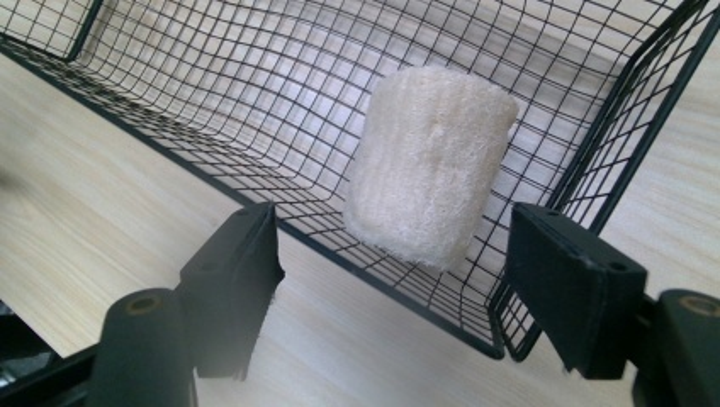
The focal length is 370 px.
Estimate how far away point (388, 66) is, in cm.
21.9
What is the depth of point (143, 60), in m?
0.279
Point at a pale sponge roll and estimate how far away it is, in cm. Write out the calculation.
Location: (428, 161)
Endpoints: (395, 257), (455, 71)
Apparent size = √((455 - 395)² + (257 - 71)²) = 195 px
Actual size ≈ 7.6 cm
Distance = focal length × actual size / apparent size = 370 × 7.6 / 195 = 14.4 cm
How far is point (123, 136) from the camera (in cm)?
27.8
